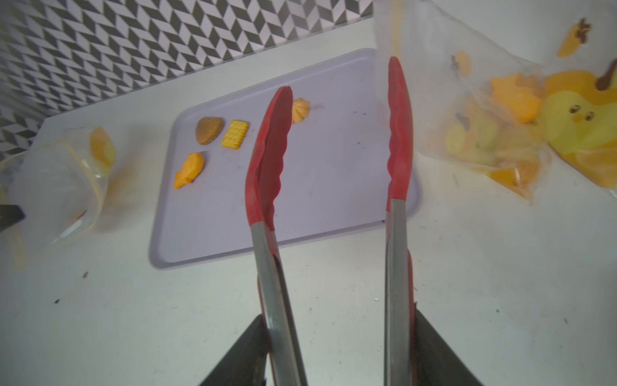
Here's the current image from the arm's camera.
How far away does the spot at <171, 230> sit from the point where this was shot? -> I'd estimate 32.0 cm.
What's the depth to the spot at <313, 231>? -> I'd estimate 27.0 cm.
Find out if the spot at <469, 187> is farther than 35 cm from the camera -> Nope.
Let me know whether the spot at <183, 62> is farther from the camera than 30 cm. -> Yep.
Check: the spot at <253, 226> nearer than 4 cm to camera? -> Nope.
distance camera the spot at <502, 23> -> Maybe 32.0 cm.
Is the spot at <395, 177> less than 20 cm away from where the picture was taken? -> Yep.
